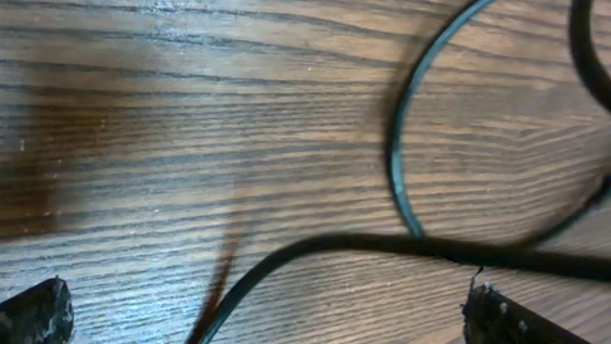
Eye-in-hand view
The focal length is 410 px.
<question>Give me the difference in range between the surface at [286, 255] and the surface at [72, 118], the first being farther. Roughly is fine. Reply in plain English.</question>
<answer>It's 4 cm deeper.</answer>
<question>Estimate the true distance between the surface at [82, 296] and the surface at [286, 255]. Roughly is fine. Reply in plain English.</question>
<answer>Close to 7 cm.</answer>
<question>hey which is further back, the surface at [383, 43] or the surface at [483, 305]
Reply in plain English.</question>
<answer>Probably the surface at [383, 43].</answer>
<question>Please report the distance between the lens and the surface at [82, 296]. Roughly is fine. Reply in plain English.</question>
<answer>12 cm from the camera.</answer>
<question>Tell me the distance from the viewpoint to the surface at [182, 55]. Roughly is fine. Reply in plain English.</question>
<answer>Close to 11 cm.</answer>
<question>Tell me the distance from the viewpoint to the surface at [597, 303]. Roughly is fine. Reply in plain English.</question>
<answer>Roughly 25 cm.</answer>
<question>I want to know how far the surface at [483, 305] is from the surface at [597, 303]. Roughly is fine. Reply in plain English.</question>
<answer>The distance is about 20 cm.</answer>
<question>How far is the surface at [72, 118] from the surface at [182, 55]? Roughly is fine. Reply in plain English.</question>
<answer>About 3 cm.</answer>
